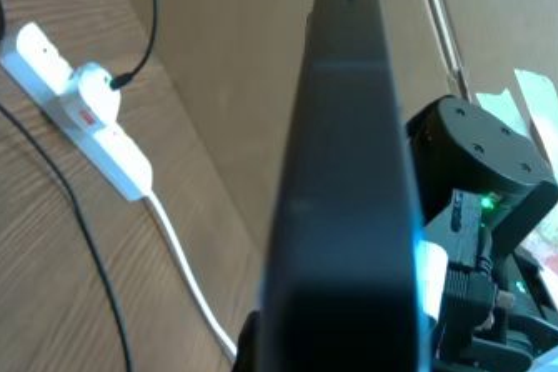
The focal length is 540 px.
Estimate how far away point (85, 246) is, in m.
0.512
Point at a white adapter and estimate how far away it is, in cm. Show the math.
Pixel: (74, 97)
Edges: (18, 30), (152, 174)
Span in the image = sqrt((152 - 18)**2 + (174 - 30)**2) = 197 px
Actual span ~ 20.1 cm
Distance from the camera = focal length * actual span / span in the image = 540 * 20.1 / 197 = 55.1 cm
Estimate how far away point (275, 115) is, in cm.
90.8
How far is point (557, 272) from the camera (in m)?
1.024
